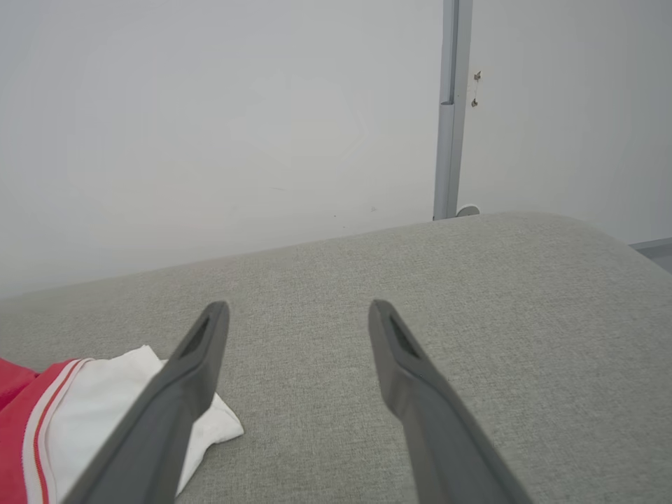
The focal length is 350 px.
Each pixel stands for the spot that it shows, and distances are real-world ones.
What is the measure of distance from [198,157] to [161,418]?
503 mm

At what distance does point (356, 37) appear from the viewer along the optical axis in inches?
18.63

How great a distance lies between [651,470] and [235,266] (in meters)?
0.359

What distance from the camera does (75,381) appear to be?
0.733ft

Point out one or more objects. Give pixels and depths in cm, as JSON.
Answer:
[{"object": "metal post", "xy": [450, 106], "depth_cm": 60.2}, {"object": "pale wall", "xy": [123, 140], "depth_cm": 46.8}]

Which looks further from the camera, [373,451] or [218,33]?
[218,33]

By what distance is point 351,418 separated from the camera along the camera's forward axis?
0.740ft

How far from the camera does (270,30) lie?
0.445 meters

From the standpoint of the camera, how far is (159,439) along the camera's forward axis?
62 mm

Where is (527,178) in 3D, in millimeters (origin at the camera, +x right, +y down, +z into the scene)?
(362, -139, 711)

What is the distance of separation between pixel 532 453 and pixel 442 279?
0.522 ft

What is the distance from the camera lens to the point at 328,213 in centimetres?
59.6

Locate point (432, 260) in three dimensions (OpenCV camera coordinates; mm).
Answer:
(96, 8, 371)

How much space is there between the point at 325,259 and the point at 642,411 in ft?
0.882

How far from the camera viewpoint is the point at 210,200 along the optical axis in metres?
0.541

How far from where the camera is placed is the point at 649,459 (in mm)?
201

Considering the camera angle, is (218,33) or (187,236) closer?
(218,33)

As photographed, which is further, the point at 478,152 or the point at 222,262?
the point at 478,152
